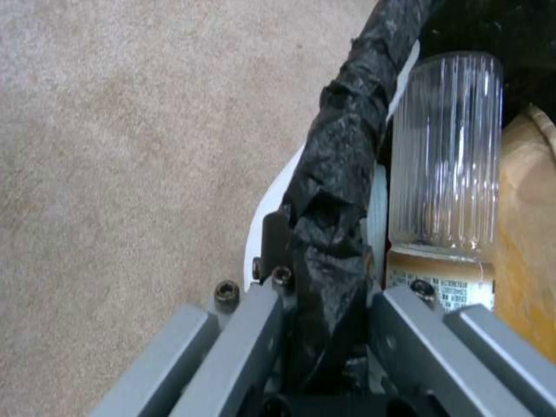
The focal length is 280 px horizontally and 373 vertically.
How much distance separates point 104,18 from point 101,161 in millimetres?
250

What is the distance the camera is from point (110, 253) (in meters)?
0.39

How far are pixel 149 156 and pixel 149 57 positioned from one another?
17.4 cm

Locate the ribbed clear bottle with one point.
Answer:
(446, 150)

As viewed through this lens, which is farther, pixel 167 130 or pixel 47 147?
pixel 167 130

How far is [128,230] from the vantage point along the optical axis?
411 mm

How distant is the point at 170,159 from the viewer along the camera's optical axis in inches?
18.67

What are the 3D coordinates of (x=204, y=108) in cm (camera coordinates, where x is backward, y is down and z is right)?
(-53.9, -14.1, -14.0)

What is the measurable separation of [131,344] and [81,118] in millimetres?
282

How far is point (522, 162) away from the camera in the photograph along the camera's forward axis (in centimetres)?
14.8

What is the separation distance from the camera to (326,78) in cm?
70.9

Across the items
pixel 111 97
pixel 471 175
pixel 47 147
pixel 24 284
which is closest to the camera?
pixel 471 175

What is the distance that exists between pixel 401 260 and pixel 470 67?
7.9 cm

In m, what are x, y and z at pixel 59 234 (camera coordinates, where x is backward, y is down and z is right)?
(-0.378, 0.028, -0.294)

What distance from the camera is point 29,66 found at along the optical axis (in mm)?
451

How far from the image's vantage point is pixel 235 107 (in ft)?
1.86

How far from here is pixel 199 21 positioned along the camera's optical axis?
0.62 metres

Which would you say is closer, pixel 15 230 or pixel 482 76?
pixel 482 76
